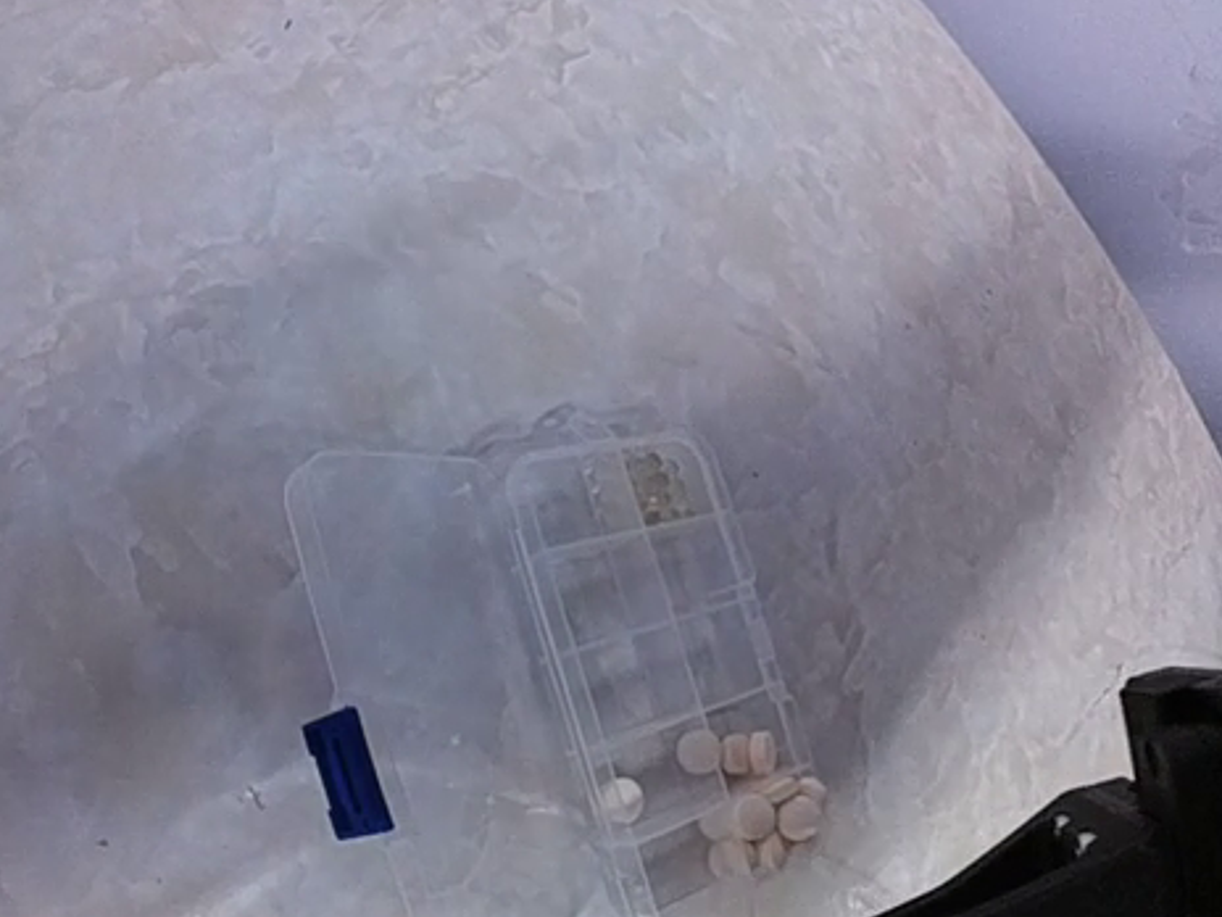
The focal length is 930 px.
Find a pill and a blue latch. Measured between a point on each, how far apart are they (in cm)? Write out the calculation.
Pill: at (696, 749), depth ≈ 25.6 cm
Blue latch: at (338, 744), depth ≈ 17.5 cm
Difference in the image plane ≈ 8.4 cm
Depth difference = 25.6 - 17.5 = 8.1 cm
Distance = sqrt(difference in the image plane^2 + depth difference^2) = sqrt(8.4^2 + 8.1^2) = 11.7 cm
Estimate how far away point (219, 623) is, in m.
0.207
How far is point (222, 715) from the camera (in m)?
0.201
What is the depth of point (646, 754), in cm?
24.8
